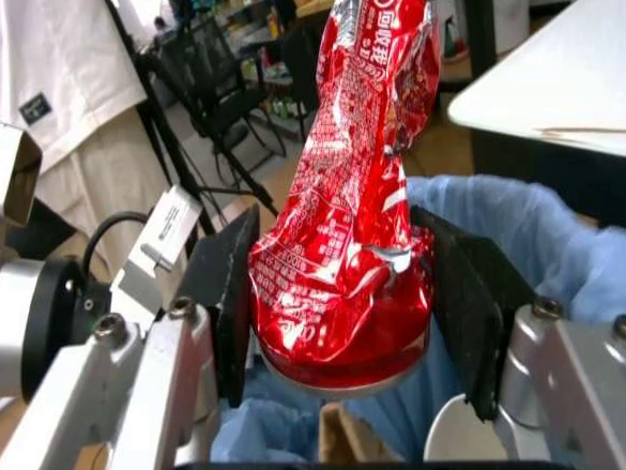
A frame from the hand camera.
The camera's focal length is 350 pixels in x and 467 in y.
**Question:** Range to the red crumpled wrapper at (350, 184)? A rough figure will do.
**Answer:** 0.12 m

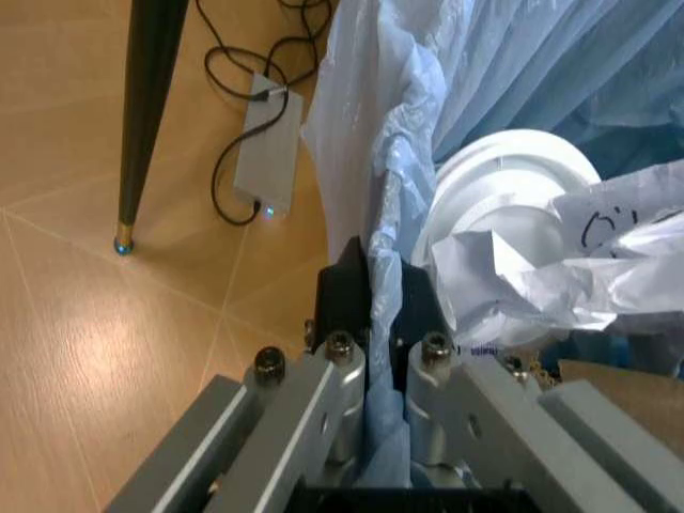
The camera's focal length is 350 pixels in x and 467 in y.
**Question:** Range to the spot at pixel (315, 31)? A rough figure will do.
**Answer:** 1.00 m

